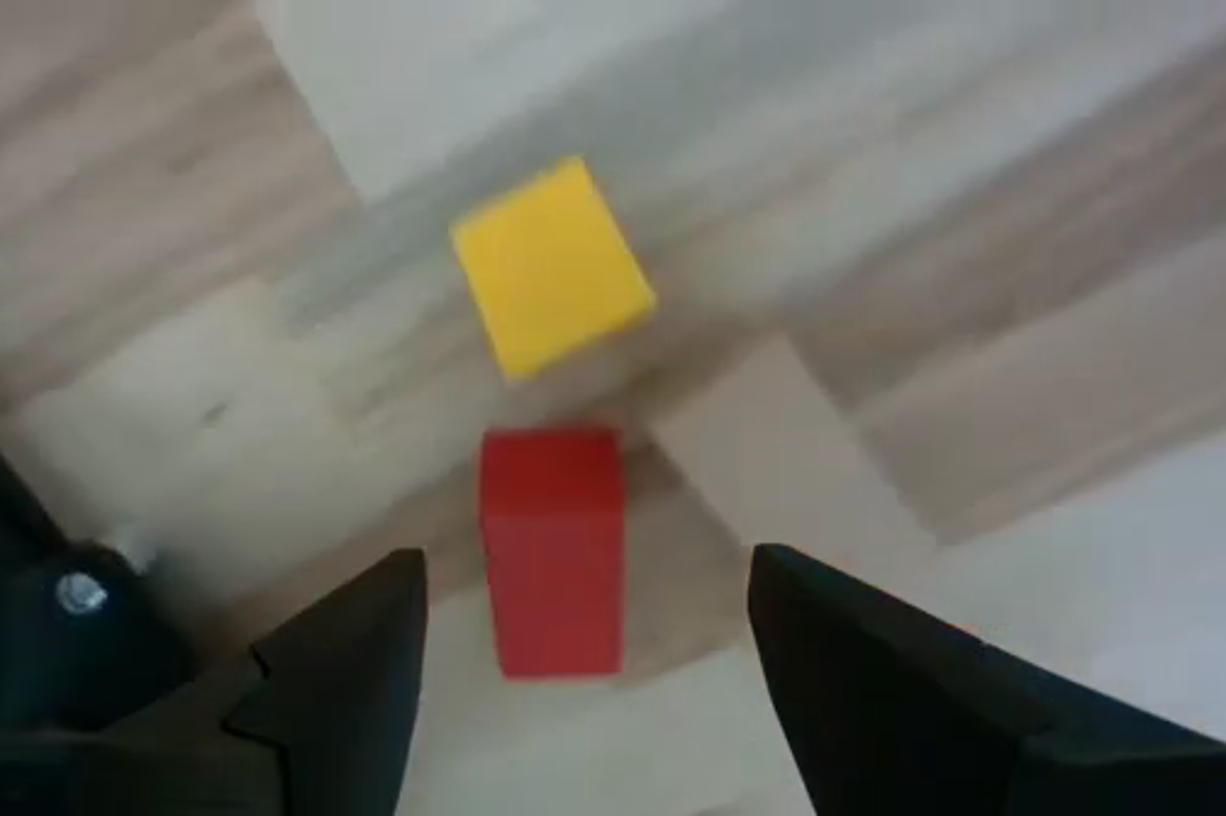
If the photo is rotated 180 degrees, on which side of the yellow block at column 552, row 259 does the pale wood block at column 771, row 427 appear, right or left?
left

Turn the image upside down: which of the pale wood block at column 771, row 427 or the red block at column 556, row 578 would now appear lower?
the pale wood block

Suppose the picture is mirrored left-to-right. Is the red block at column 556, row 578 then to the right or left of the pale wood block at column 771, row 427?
right

